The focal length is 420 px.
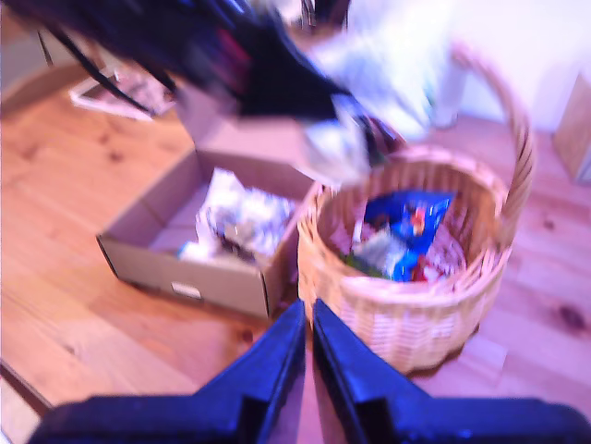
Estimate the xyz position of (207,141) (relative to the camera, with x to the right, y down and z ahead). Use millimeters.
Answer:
(-133, -116, 592)

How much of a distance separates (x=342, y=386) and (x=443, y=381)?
343 mm

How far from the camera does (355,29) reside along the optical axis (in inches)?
31.88

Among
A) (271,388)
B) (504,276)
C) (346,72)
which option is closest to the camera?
(271,388)

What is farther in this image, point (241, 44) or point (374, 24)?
point (374, 24)

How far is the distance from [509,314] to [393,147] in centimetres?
28.7

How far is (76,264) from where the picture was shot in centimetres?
51.6

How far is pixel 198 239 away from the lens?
1.764ft

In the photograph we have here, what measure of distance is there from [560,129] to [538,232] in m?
0.239

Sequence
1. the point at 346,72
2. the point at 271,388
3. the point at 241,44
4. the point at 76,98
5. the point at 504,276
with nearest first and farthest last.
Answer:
the point at 271,388
the point at 241,44
the point at 346,72
the point at 504,276
the point at 76,98

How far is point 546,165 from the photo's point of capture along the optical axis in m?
0.645

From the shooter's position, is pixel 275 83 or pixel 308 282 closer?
pixel 275 83

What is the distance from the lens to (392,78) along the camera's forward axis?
25.8 centimetres

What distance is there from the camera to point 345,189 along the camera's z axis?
438 mm

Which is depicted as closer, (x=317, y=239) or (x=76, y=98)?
(x=317, y=239)

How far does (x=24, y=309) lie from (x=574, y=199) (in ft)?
2.316

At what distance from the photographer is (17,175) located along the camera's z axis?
0.675 m

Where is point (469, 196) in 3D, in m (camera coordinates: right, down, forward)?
(0.178, -0.029, 0.444)

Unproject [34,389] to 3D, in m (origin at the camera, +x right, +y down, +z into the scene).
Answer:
(-0.250, 0.155, 0.392)

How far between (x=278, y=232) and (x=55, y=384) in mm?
276

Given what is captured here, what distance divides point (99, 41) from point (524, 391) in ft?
1.377

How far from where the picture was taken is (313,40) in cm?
64.9

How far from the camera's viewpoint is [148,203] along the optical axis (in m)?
0.520
